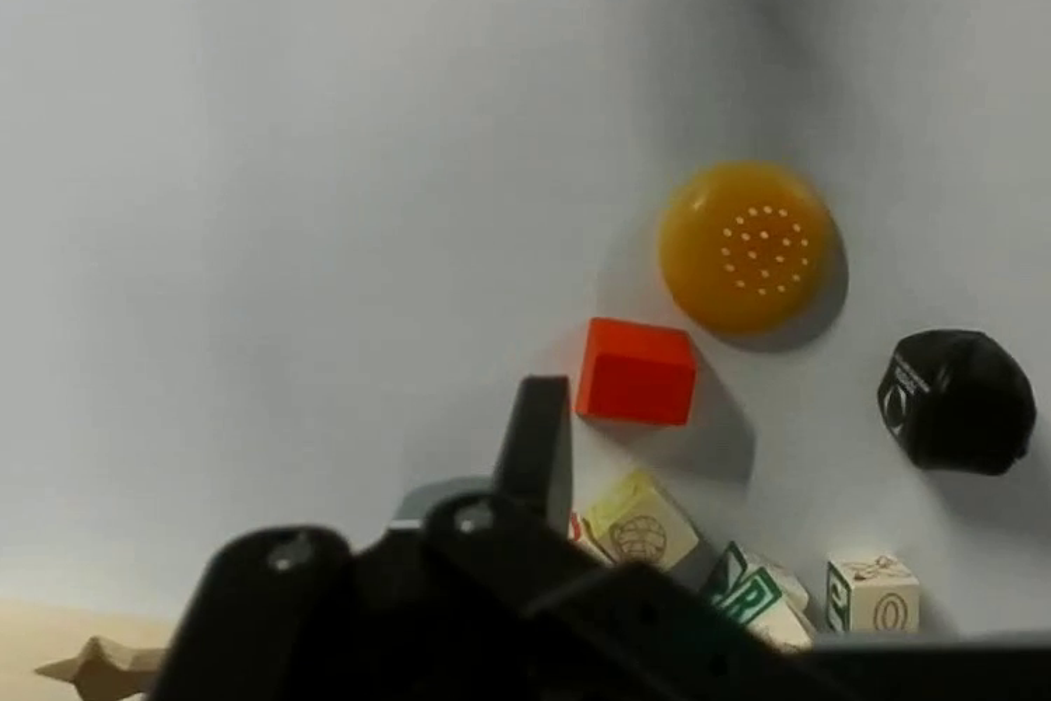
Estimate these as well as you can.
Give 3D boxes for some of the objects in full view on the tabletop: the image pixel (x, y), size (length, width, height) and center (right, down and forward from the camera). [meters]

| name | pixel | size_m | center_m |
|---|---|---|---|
| black polyhedral object | [952, 400] | [0.051, 0.050, 0.046] | [0.165, 0.018, 0.393] |
| orange round object | [744, 247] | [0.068, 0.063, 0.017] | [0.086, -0.040, 0.394] |

